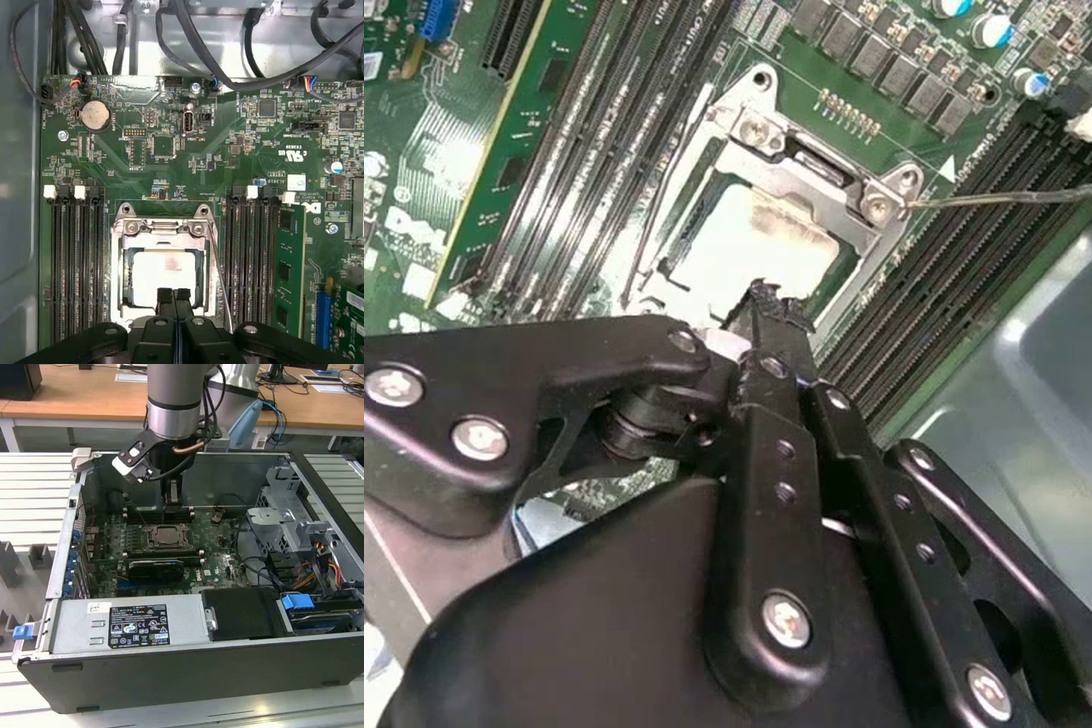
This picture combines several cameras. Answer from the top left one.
Camera distance of the grey cpu cover at 163,227, in inches? Number only.
=> 8.2
Find out if the pale silver cpu at 163,275 is farther than 3.8 inches from the camera
Answer yes or no.
=> Yes
How far into the scene is the point at 361,238, counting from the camera, in inches? Number only.
=> 8.9
